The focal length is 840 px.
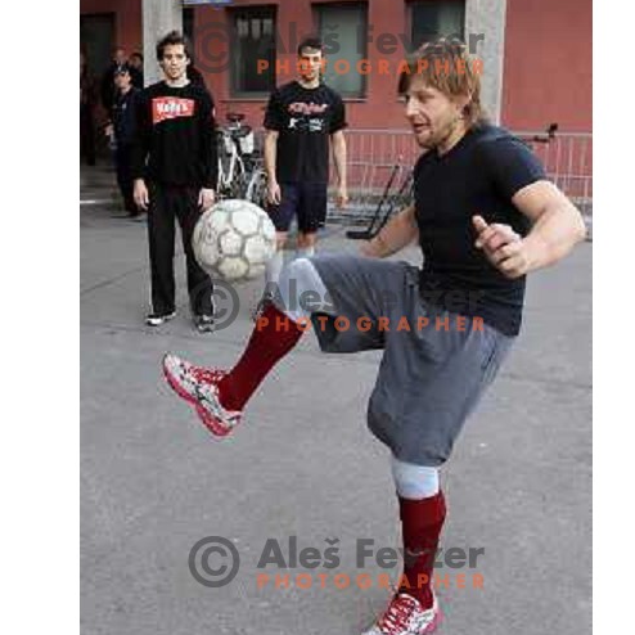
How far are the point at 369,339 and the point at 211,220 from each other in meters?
1.68

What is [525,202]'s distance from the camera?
222 cm

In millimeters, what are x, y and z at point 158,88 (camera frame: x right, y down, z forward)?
(-1110, -1604, 5890)

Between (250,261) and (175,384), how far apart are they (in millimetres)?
1162

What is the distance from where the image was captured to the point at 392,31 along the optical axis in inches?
499

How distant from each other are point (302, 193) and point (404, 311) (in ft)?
12.7

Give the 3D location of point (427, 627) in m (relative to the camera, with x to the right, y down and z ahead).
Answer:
(0.35, 1.00, 2.72)

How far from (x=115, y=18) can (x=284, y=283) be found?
44.9ft

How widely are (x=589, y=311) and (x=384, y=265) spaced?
434 centimetres

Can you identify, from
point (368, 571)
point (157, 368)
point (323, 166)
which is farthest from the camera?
point (323, 166)

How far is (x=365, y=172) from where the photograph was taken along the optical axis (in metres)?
12.2

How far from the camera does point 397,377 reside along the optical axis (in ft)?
8.59

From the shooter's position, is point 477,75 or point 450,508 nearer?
point 477,75

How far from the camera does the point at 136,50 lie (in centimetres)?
1466

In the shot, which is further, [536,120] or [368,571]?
[536,120]

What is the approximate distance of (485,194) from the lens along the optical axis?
7.81ft

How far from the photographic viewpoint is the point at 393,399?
261cm

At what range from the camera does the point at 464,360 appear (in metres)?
2.50

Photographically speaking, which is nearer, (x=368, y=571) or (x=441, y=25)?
(x=368, y=571)

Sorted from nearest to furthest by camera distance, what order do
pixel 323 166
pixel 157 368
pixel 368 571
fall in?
pixel 368 571, pixel 157 368, pixel 323 166

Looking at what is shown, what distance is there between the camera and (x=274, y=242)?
14.5 feet

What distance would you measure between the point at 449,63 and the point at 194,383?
4.68ft

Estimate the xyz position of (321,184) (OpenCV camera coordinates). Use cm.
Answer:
(3, -101, 641)
